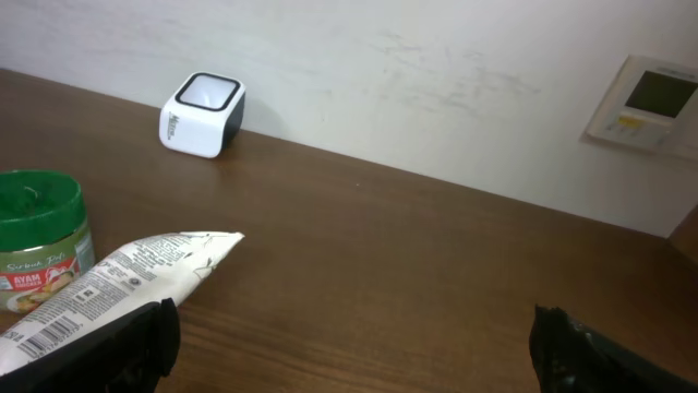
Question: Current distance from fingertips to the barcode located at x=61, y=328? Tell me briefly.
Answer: 20.2 cm.

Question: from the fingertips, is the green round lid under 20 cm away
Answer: No.

